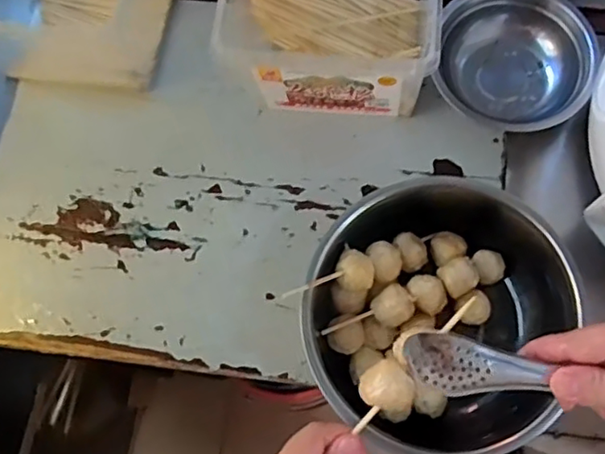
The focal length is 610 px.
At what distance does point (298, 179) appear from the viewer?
0.614 meters

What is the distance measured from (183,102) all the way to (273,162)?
11.8 cm

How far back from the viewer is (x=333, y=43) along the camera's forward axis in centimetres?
59.7

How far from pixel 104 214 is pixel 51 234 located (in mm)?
56

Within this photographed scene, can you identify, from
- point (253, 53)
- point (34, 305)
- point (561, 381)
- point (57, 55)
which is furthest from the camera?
point (57, 55)

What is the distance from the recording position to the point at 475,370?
36.4 cm

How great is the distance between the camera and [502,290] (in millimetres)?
545

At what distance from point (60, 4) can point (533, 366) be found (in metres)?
0.633

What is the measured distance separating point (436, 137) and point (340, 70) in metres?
0.134

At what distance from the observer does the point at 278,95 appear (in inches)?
24.31

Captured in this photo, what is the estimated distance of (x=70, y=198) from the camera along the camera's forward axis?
639mm

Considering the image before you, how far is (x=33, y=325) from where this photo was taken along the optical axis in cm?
60.6

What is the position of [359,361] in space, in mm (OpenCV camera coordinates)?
(50, 117, 527)

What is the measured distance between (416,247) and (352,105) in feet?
0.535

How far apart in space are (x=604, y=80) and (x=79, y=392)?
1150mm

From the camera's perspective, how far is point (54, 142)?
2.172 feet

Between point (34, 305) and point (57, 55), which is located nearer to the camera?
point (34, 305)

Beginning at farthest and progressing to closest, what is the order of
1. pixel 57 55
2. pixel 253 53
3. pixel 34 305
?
pixel 57 55, pixel 34 305, pixel 253 53

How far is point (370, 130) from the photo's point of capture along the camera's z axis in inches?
24.53

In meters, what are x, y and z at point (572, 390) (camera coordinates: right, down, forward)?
(0.162, 0.098, 0.353)

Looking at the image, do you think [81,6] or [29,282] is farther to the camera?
[81,6]

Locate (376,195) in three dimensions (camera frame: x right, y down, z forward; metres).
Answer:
(0.064, -0.028, 0.522)

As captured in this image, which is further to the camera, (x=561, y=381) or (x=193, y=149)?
(x=193, y=149)
